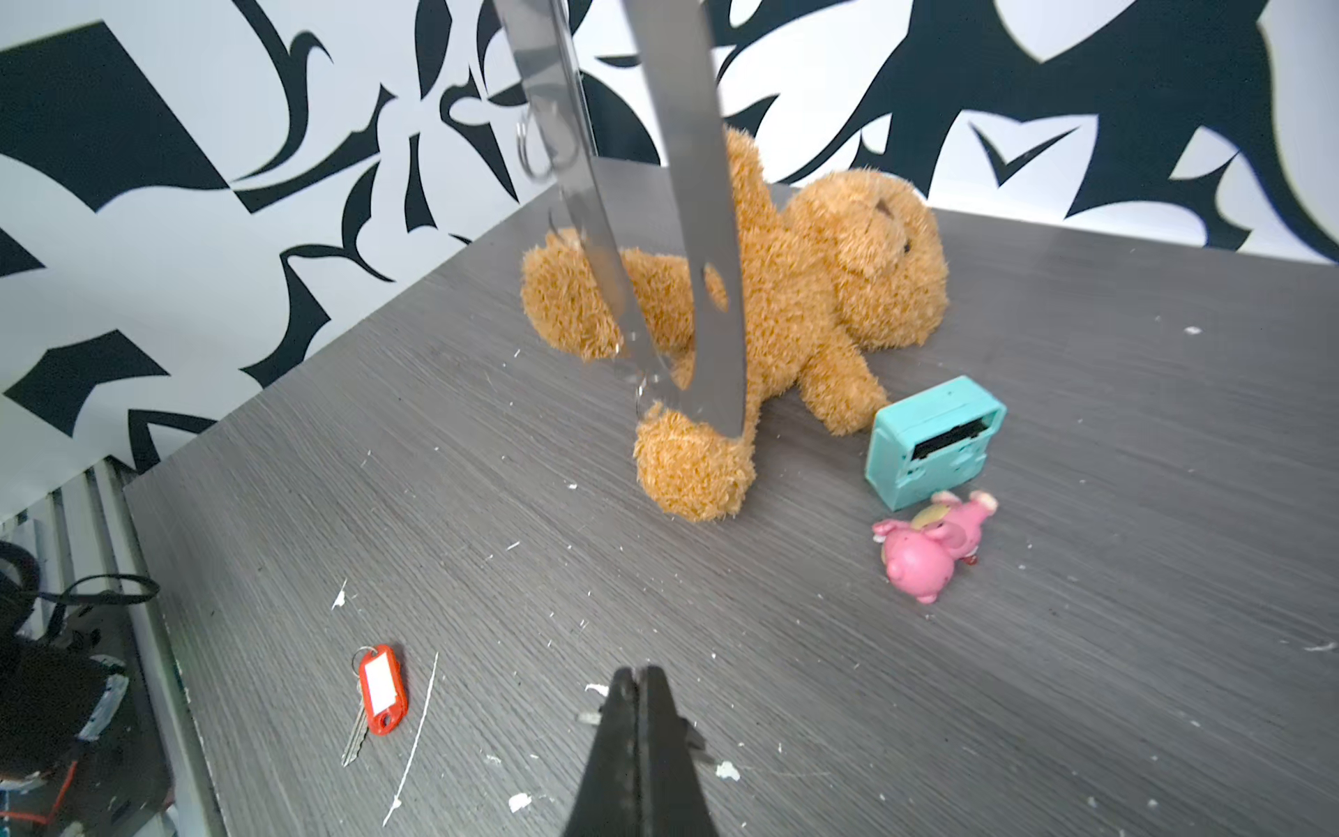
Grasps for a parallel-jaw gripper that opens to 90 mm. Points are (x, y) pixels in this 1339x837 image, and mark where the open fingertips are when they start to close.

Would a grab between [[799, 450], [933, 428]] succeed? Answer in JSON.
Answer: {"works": false, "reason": "finger_hits_object"}

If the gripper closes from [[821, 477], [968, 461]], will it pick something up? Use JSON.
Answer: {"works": false, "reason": "finger_hits_object"}

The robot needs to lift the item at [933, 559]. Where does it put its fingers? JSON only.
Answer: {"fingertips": [[859, 472], [1012, 460]]}

